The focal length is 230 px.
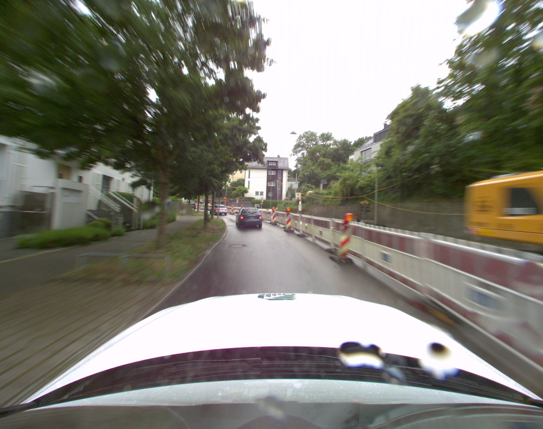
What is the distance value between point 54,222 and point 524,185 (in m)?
13.8

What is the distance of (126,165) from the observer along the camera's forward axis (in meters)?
7.80

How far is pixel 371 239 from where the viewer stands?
5199mm

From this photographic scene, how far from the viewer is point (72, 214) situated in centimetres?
987

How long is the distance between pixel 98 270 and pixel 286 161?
56811mm

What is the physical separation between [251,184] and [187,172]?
159 ft

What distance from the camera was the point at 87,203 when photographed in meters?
10.7

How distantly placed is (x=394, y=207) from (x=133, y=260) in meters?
17.0

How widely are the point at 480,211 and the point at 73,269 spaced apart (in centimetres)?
829

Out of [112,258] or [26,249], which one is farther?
[26,249]

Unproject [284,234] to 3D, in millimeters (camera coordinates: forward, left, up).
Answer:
(12465, -730, -1029)

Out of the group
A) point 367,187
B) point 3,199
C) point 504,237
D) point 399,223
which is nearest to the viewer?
point 504,237

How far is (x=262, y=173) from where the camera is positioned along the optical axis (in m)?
56.7

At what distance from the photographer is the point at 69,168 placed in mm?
11893

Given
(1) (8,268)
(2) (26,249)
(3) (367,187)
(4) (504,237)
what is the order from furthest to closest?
(3) (367,187)
(2) (26,249)
(1) (8,268)
(4) (504,237)

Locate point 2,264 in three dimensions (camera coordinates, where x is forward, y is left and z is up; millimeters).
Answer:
(5226, 5939, -1077)

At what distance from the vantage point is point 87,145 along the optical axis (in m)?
6.45

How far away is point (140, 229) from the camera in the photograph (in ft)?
40.6

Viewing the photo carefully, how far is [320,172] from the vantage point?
195ft

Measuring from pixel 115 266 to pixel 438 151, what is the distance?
48.3ft

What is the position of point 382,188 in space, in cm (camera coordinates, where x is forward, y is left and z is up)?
(1746, -844, 197)

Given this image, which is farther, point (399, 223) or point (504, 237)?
point (399, 223)
